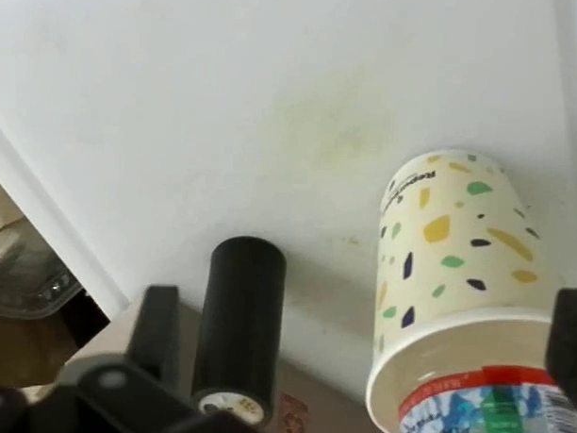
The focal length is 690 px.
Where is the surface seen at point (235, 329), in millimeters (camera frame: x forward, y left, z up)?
(314, 25, -52)

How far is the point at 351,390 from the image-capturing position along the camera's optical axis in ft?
1.458

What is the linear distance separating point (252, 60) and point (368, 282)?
144 millimetres

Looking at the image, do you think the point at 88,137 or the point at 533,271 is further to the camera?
the point at 88,137

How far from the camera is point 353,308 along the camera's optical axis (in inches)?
15.41

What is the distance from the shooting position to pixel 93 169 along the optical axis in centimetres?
33.5

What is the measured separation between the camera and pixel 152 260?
0.375m

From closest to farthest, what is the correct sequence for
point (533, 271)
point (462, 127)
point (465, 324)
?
point (465, 324) → point (533, 271) → point (462, 127)

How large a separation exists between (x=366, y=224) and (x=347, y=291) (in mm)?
51

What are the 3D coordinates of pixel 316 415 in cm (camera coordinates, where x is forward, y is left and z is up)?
(42.0, -1.6, -12.1)

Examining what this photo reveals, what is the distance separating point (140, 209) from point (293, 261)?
85 mm

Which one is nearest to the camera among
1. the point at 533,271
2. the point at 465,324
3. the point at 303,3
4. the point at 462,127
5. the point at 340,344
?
the point at 465,324

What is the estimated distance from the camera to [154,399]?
0.108 m

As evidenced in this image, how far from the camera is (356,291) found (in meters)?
0.382

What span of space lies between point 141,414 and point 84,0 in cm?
21.9

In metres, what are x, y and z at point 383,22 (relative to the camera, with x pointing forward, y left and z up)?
(0.280, -0.037, 0.077)

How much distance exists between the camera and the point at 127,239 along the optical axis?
36.5 cm

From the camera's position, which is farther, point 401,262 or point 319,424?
point 319,424

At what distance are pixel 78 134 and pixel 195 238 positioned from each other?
82 millimetres

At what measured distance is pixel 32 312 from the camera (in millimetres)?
709

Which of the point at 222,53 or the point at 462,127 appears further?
the point at 462,127

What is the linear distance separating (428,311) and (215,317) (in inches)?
4.61

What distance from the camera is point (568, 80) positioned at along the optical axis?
29.7cm
